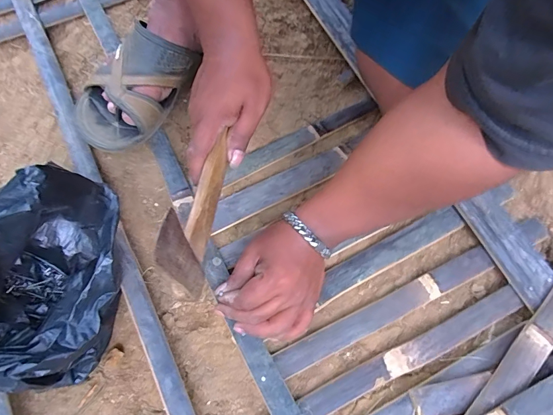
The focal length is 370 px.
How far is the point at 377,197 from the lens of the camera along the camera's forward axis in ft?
1.061

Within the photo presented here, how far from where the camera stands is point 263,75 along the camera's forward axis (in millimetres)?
373

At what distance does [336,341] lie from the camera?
15.98 inches

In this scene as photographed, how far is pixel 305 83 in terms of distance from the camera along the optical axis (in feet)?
1.871

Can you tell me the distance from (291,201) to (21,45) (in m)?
0.466

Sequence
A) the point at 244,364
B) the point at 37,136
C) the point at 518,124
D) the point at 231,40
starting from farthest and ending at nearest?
the point at 37,136
the point at 244,364
the point at 231,40
the point at 518,124

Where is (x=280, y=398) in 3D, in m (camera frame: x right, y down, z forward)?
(0.003, 0.197, 0.366)

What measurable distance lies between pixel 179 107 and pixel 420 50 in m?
0.309

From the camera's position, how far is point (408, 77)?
39.5cm

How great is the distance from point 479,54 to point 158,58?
36.4 cm

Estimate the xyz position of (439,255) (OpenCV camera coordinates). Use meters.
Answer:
(0.201, 0.062, 0.467)

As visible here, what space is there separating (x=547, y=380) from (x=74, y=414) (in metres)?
0.491

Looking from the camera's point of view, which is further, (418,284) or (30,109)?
(30,109)

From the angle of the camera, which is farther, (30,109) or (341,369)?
(30,109)

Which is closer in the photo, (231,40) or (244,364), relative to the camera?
(231,40)

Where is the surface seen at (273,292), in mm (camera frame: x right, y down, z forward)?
(-4, 85, 360)

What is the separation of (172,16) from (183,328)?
0.370 metres

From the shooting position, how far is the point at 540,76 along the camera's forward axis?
20.1 cm

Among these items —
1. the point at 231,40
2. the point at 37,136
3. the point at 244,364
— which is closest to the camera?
the point at 231,40

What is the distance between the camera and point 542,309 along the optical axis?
0.421m

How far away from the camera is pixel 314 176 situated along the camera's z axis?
490 millimetres

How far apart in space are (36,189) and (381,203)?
280 millimetres

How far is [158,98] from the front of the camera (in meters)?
0.471
